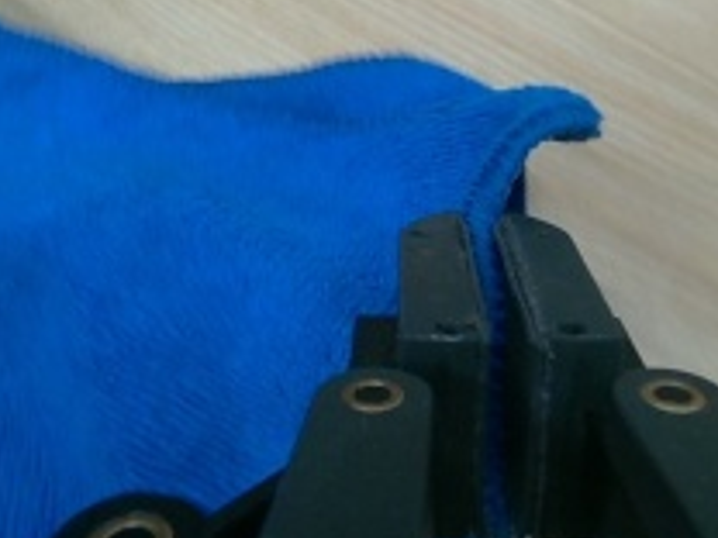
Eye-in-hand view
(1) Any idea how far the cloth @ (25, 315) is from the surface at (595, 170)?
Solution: Around 11.9 cm.
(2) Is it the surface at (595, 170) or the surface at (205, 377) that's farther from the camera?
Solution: The surface at (595, 170).
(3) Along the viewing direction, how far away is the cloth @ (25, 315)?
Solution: Around 13.7 cm.
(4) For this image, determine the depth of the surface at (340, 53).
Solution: Around 18.9 cm.
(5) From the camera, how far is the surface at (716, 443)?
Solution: Around 6.2 cm.
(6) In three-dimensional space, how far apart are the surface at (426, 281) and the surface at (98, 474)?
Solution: Around 6.1 cm.
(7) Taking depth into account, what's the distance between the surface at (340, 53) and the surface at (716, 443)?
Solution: Around 15.0 cm.
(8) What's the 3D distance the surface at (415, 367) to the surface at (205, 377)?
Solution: Around 5.3 cm.
